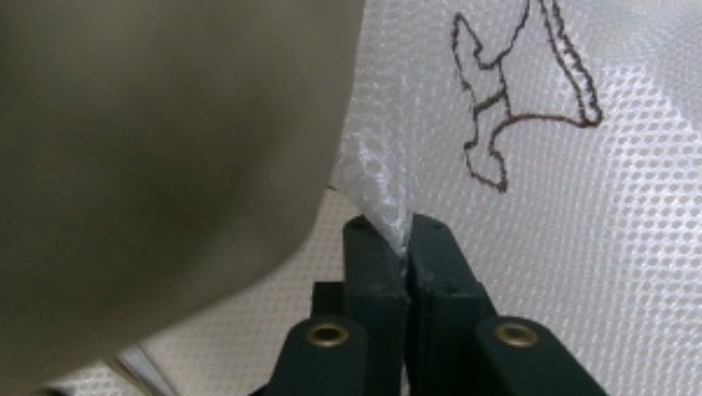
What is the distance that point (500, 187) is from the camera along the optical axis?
20.2cm

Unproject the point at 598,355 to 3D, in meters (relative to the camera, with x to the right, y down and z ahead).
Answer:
(0.096, 0.062, 0.195)

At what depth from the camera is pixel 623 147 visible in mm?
205

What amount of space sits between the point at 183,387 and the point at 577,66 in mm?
204

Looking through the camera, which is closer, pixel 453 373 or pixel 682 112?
pixel 453 373

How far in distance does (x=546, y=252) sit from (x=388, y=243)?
0.117 m

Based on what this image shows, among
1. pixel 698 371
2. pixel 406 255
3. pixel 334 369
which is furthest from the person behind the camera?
pixel 698 371

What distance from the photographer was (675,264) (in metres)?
0.198

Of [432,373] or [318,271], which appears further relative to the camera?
[318,271]

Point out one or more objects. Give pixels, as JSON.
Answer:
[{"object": "white mesh bag", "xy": [670, 213]}, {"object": "brown outline drawing", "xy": [518, 85]}]

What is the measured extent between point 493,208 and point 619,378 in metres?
0.082

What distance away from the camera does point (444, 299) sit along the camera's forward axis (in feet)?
0.259

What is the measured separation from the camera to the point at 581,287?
0.651 ft

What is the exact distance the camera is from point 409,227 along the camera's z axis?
0.109 meters

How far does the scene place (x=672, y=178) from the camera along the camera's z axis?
0.202 meters

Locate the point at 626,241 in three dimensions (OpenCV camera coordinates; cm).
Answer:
(10.9, 1.7, 20.1)

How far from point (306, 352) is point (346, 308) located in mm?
15

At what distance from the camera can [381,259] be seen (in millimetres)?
94
